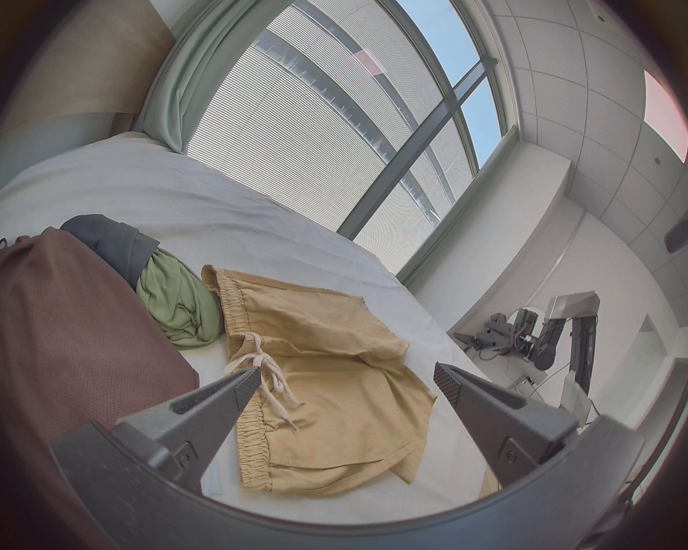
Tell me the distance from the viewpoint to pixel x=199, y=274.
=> 0.26 m
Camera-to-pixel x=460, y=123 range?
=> 1.31 m
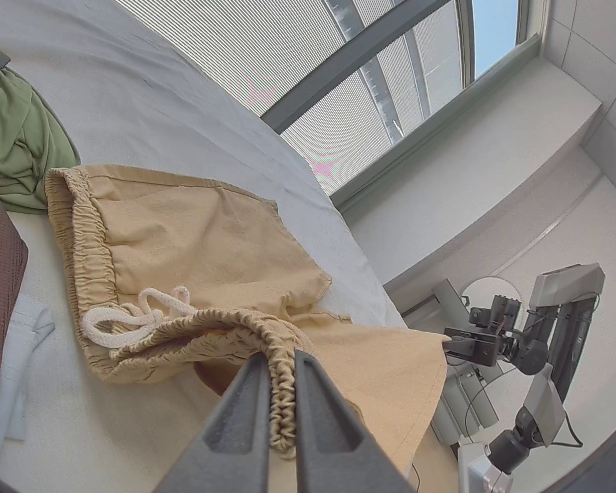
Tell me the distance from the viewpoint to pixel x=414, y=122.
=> 2.02 m
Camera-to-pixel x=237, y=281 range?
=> 0.30 m
